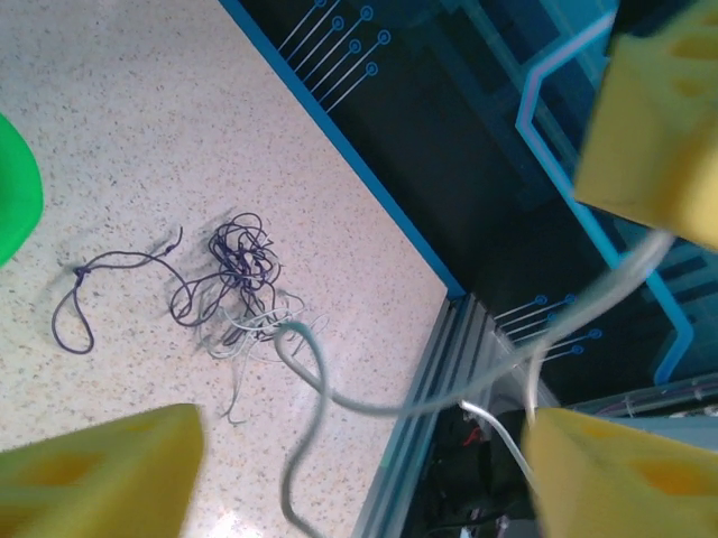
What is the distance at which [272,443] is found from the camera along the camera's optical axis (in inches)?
14.19

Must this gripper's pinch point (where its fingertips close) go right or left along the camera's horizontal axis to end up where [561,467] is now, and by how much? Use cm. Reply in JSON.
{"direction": "right", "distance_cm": 3.5}

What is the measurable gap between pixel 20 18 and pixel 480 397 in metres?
0.65

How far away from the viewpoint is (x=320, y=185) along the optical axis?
1.817 feet

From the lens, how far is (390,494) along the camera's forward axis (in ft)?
1.39

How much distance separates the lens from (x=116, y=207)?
35.1cm

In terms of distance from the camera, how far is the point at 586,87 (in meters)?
0.51

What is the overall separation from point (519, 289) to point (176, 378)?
530mm

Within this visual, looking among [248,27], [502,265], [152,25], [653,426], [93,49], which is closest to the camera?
[653,426]

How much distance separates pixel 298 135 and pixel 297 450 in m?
0.38

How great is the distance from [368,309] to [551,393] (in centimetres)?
44.3

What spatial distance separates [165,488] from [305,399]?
337 mm

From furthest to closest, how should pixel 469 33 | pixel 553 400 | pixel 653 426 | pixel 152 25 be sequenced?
pixel 553 400
pixel 469 33
pixel 152 25
pixel 653 426

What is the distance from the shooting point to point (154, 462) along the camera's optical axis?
0.236 feet

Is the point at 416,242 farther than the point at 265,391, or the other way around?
the point at 416,242

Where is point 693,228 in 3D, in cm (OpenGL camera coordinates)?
(4.9, 0.6, -6.3)

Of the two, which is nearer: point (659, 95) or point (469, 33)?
point (659, 95)

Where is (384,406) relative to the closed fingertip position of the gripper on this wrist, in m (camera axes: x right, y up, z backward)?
(0.026, -0.114, -0.376)

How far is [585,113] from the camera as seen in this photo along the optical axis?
1.725ft

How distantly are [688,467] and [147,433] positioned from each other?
0.09m

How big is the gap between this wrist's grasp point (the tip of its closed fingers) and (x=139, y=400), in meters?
0.27

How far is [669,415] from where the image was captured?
65.7 cm

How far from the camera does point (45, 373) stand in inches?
10.73

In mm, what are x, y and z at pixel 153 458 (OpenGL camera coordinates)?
(-34, -31, -71)

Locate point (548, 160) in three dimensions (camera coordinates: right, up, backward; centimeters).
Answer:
(24.8, 14.1, -57.0)

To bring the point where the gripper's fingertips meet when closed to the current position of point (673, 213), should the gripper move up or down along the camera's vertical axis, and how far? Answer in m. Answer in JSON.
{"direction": "up", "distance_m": 0.042}

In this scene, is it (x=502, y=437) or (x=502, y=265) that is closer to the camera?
(x=502, y=437)
